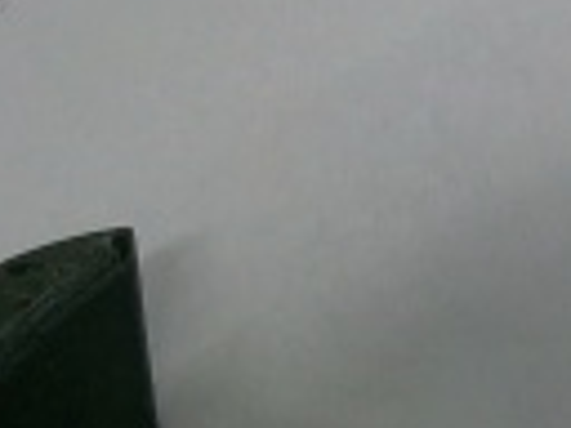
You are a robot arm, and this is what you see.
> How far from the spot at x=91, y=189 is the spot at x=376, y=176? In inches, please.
My estimate is 1.3 in.
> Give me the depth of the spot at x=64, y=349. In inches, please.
Looks like 3.1 in.
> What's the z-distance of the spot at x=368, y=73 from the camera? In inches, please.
I'd say 4.6 in.
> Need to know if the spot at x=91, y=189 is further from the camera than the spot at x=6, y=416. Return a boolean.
True
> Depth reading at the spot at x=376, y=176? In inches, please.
Estimated at 4.4 in.
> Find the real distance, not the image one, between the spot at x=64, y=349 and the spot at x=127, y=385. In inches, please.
About 0.4 in apart.
